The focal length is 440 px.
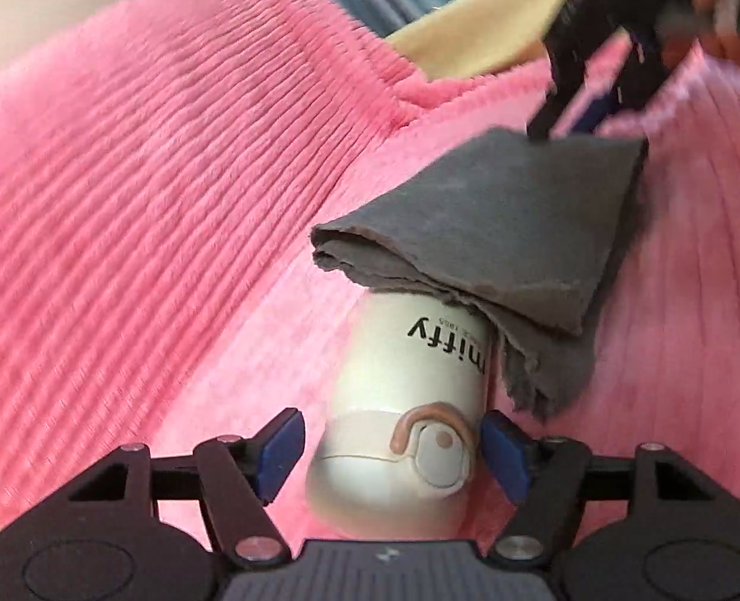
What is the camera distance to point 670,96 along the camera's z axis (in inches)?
12.01

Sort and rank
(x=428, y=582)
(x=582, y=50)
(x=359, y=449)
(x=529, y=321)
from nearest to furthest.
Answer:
(x=428, y=582) < (x=359, y=449) < (x=529, y=321) < (x=582, y=50)

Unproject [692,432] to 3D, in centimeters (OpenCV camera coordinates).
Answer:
(11.7, 4.6, 12.7)

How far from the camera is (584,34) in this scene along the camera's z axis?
0.21 m

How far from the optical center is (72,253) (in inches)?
14.24

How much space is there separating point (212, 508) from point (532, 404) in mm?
142

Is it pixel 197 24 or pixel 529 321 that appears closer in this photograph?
pixel 529 321

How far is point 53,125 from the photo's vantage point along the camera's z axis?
1.141 feet

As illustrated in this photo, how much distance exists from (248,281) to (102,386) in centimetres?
19.8

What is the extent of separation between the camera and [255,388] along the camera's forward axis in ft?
1.10

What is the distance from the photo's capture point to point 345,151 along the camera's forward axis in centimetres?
60.7

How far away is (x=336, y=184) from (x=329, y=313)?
0.29 metres

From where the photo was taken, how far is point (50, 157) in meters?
0.35

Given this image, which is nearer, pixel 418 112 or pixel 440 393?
pixel 440 393

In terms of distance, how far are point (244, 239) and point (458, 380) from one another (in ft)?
1.30

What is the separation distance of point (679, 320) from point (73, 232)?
473 millimetres

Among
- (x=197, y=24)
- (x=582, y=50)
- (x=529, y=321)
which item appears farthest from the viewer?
(x=197, y=24)

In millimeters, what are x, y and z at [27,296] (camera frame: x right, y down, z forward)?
(-320, -11, 331)

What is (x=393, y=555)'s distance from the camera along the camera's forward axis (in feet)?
0.20

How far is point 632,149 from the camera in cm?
23.5

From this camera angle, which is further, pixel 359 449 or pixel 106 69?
pixel 106 69

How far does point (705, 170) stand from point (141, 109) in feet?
1.66

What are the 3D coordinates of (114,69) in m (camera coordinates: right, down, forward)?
(-0.281, -0.261, 0.389)
